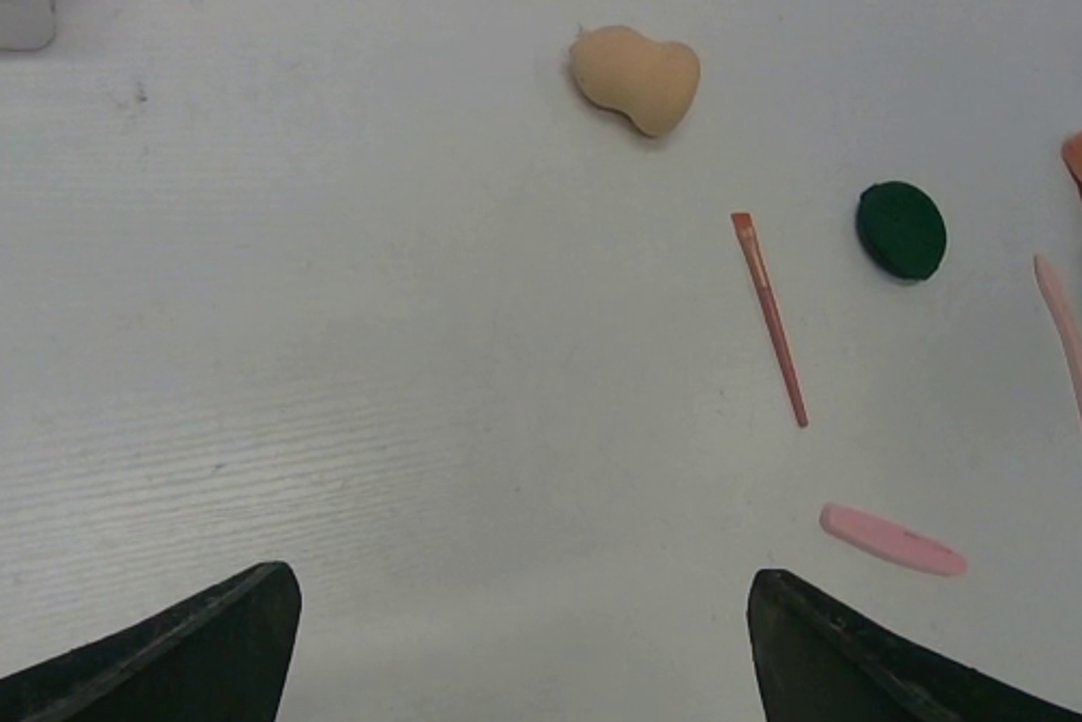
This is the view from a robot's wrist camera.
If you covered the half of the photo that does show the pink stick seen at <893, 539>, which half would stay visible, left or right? Left
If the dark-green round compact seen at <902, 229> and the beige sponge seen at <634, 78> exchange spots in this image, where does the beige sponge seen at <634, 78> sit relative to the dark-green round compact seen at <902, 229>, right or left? Right
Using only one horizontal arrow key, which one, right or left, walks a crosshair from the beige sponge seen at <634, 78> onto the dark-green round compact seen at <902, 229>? Right
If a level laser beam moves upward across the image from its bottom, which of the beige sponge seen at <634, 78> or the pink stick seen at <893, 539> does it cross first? The pink stick
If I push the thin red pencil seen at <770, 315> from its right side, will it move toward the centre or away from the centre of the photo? Toward the centre
